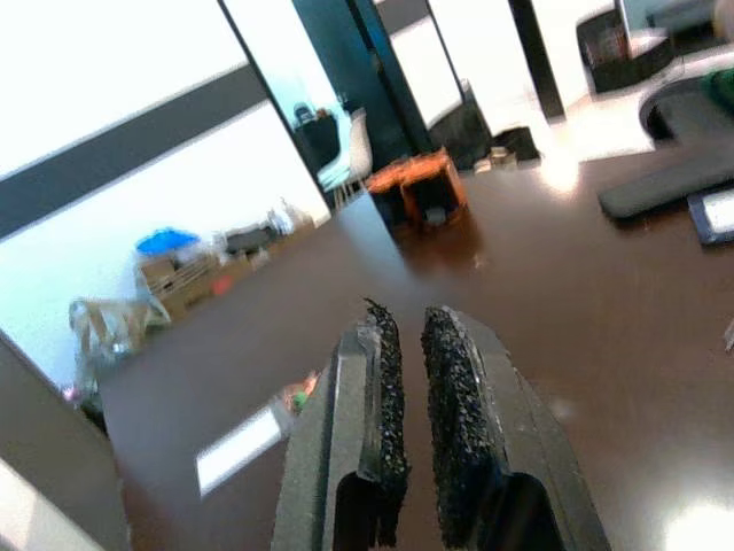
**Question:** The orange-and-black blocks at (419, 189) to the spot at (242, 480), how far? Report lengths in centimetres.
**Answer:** 44.4

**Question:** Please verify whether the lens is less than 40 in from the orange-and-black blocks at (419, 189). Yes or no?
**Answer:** Yes

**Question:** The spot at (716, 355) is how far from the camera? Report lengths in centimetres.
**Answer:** 26.9

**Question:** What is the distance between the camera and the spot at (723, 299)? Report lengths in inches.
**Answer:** 11.9

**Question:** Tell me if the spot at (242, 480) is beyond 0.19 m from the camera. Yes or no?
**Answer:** Yes

